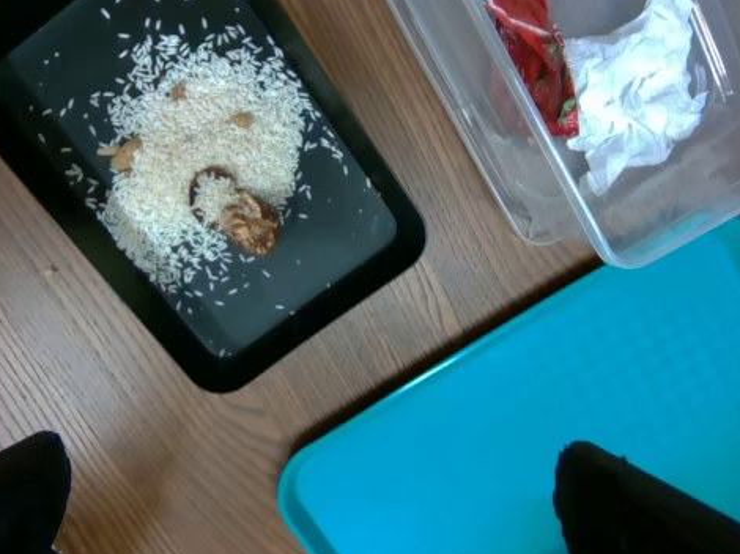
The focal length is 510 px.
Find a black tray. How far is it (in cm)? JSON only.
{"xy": [353, 244], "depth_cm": 36.6}
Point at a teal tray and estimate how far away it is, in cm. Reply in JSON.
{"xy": [651, 365], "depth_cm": 40.6}
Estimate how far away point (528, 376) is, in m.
0.40
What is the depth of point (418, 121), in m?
0.35
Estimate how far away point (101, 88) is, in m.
0.33
